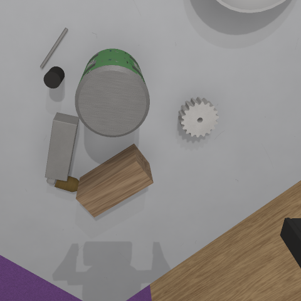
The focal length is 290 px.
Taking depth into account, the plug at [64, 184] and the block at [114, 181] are eighty-five millimetres apart.
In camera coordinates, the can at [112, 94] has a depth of two hundred seventy-four millimetres.
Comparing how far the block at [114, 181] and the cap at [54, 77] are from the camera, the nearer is the cap.
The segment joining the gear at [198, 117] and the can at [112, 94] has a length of one hundred fifty-five millimetres.
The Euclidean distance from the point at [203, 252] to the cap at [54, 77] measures six hundred eleven millimetres.
